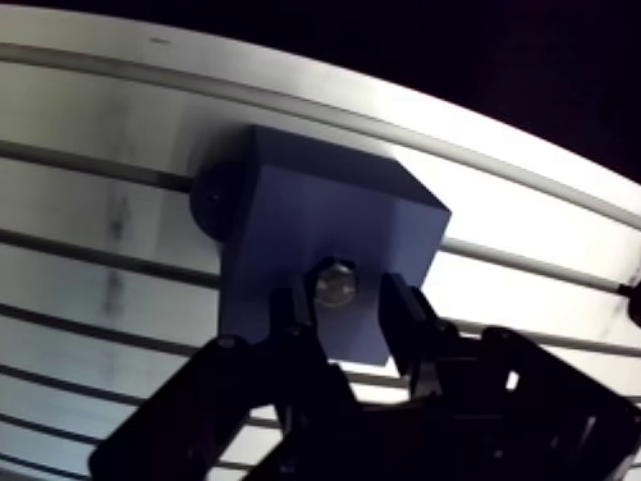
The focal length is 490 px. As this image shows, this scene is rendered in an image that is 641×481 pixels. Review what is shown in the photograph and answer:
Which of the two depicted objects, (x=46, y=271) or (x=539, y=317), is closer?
(x=46, y=271)

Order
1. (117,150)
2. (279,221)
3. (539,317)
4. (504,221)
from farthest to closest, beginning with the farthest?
(539,317) > (504,221) > (117,150) > (279,221)

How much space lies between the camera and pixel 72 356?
264 mm

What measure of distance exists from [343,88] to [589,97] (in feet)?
0.487

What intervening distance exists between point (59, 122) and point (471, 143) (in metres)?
0.208

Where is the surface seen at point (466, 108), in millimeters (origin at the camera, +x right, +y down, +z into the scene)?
(76, -68, 239)

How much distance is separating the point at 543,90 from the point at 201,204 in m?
0.191

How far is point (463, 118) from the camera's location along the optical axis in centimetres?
24.1

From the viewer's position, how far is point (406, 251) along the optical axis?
7.25 inches

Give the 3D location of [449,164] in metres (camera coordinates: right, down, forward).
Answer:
(0.068, -0.040, 0.250)

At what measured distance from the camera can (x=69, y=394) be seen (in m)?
0.277

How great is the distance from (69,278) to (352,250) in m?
0.162

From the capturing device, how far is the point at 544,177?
269 millimetres

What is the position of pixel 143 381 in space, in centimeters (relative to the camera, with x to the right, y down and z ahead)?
(-10.7, 8.8, 28.0)

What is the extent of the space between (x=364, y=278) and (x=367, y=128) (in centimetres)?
8.9

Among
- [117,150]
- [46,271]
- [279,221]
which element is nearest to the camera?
[279,221]

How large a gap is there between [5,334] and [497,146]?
1.006ft

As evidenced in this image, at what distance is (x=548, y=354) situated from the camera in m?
0.126

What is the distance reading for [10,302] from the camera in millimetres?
243

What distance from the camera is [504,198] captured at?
26.4 cm

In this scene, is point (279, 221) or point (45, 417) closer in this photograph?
point (279, 221)

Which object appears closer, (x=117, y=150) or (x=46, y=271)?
(x=117, y=150)

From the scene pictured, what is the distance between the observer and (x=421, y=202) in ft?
0.591
